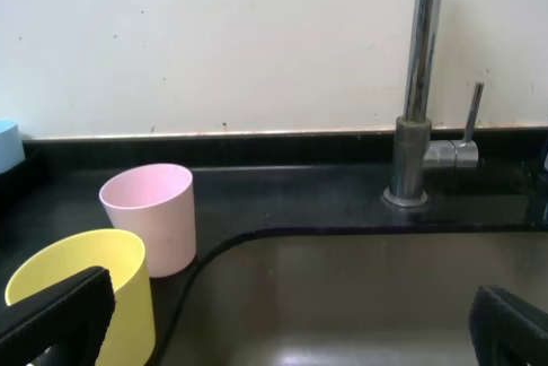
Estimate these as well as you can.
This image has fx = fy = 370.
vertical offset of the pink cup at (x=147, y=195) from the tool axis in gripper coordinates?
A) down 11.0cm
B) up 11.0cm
A
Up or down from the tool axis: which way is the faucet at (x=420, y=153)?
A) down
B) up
A
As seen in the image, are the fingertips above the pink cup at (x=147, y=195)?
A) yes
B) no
B
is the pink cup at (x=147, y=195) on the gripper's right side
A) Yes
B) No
B
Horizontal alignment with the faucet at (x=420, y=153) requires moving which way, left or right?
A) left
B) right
B
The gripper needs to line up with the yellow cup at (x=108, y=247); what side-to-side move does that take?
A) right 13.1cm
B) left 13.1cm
B
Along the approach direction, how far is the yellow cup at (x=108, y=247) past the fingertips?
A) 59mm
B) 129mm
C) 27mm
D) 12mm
B
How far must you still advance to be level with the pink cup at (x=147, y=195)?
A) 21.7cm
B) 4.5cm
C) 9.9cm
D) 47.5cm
A
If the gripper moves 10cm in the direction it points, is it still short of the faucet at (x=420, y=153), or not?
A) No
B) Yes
B
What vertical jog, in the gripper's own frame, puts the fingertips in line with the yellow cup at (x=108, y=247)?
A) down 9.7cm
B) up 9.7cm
A
